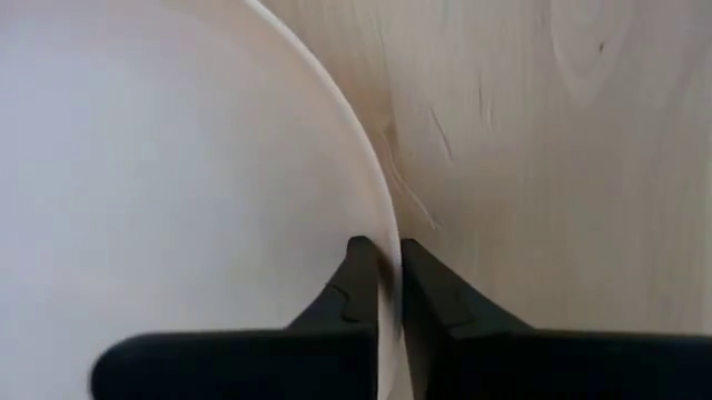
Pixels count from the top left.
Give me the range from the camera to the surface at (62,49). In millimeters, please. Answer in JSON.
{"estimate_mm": 101}
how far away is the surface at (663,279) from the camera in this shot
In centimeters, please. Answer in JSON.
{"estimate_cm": 11.4}
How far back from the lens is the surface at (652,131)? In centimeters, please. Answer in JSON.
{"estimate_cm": 10.4}
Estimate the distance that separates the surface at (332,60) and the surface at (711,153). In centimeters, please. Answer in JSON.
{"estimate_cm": 11.4}
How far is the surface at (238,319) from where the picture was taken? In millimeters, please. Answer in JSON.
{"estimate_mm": 118}
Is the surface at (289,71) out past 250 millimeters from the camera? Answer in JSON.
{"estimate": false}
